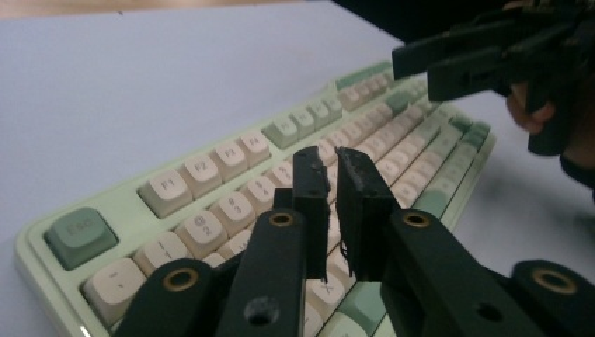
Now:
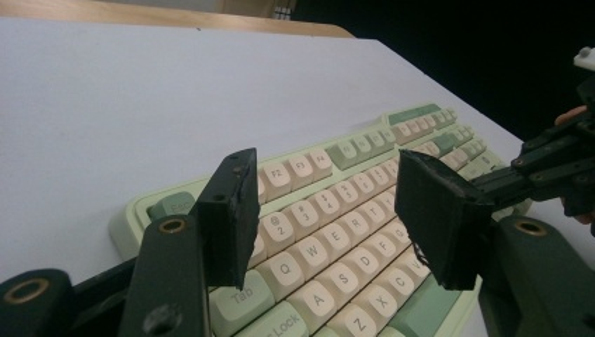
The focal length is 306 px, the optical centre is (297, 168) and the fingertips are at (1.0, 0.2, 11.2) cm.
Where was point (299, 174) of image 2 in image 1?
[229, 163]
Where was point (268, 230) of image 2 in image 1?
[191, 233]
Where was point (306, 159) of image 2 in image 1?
[236, 145]
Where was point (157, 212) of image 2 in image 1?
[53, 236]
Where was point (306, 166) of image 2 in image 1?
[237, 152]
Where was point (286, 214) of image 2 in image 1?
[214, 210]
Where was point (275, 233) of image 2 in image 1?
[200, 235]
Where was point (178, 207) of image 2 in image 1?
[76, 226]
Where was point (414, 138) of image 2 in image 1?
[365, 101]
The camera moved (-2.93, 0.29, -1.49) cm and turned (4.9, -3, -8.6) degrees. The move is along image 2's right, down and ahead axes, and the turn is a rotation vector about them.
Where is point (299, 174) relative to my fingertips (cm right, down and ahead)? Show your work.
In image 1: (229, 163)
Lens distortion: small
Corrected for the turn = (229, 163) rotated by (-4.9, 3, 8.6) degrees = (245, 180)
Parallax in x = 245 − 299 = -54 px
Pixels from centre = 245 − 297 = -52 px
Depth = (focal length × move right − pixels from centre × move ahead) / parallax = (306 × (-2.93) − (-52) × (-1.49)) / (-54) = (-896.58 − 77.48) / (-54) = -974.06 / (-54) = 18.0 cm
Right of the camera = (x − centre x) × depth / focal length = (299 − 297) × 18.0 / 306 = 0.1 cm
Down from the camera = (y − centre y) × depth / focal length = (174 − 168) × 18.0 / 306 = 0.4 cm
Offset = (right, down, depth) − fingertips = (0.1, 0.4, 18.0) − (1.0, 0.2, 11.2) = (-0.9, 0.2, 6.8) cm
Between the fingers? no
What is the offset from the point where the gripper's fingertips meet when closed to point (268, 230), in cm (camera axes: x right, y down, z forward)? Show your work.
In image 1: (191, 233)
Lens distortion: small
Corrected for the turn = (191, 233) rotated by (-4.9, 3, 8.6) degrees = (196, 244)
Parallax in x = 196 − 268 = -72 px
Pixels from centre = 196 − 297 = -101 px
Depth = (focal length × move right − pixels from centre × move ahead) / parallax = (306 × (-2.93) − (-101) × (-1.49)) / (-72) = (-896.58 − 150.49) / (-72) = -1047.07 / (-72) = 14.5 cm
Right of the camera = (x − centre x) × depth / focal length = (268 − 297) × 14.5 / 306 = -1.4 cm
Down from the camera = (y − centre y) × depth / focal length = (230 − 168) × 14.5 / 306 = 2.9 cm
Offset = (right, down, depth) − fingertips = (-1.4, 2.9, 14.5) − (1.0, 0.2, 11.2) = (-2.4, 2.7, 3.3) cm
Between the fingers? no
